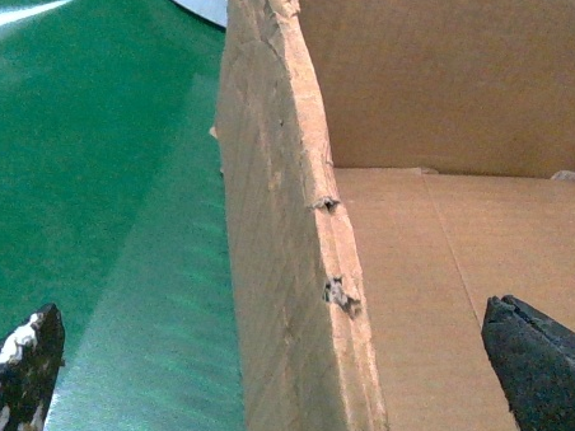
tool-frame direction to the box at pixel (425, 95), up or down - down
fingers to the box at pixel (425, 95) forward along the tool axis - 25 centimeters
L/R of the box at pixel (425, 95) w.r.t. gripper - right
